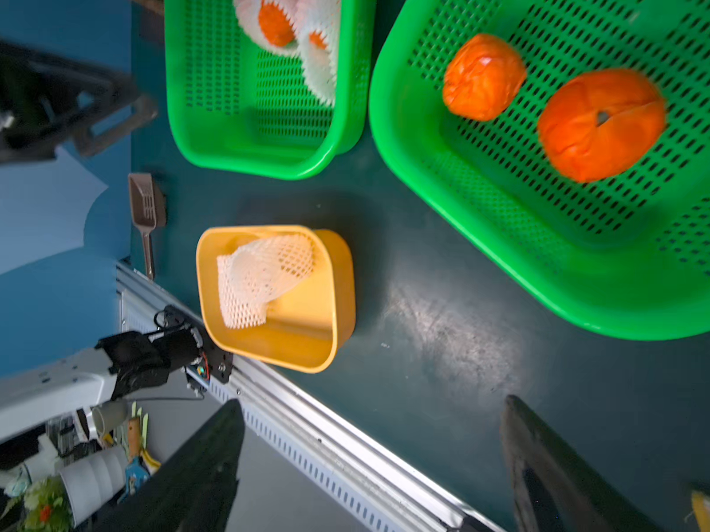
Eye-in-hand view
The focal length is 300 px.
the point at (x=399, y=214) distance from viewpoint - 343 mm.
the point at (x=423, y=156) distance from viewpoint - 243 mm.
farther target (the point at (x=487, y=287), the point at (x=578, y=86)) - The point at (x=487, y=287).
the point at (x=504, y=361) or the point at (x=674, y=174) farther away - The point at (x=504, y=361).
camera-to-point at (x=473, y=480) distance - 349 mm.
